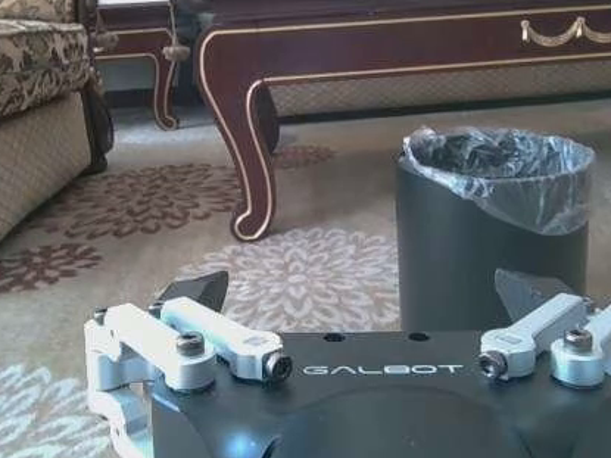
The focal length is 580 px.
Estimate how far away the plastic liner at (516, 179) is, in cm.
58.9
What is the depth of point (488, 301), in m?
0.590
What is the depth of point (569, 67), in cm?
232.6
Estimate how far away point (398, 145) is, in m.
1.861
